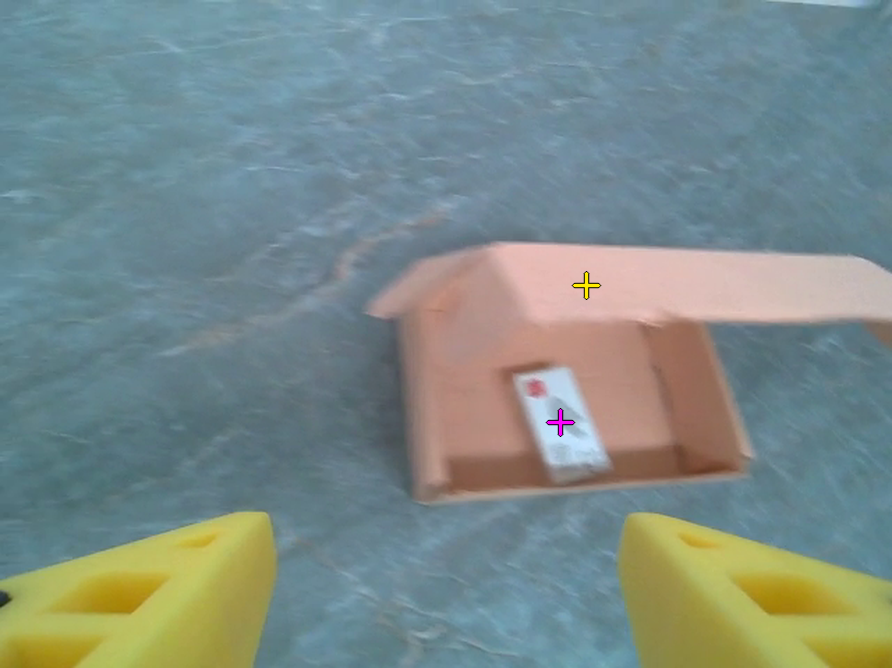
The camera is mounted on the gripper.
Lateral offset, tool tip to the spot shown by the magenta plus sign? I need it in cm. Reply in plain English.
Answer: 6 centimetres to the right.
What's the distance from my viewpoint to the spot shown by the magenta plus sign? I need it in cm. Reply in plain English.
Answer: 26 centimetres, roughly.
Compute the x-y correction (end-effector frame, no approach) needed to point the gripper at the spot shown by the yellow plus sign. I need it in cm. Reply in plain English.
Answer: You'd go 4 centimetres to the right and 2 centimetres up.
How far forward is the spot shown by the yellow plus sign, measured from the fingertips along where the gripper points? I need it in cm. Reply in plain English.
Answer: Roughly 7 centimetres.
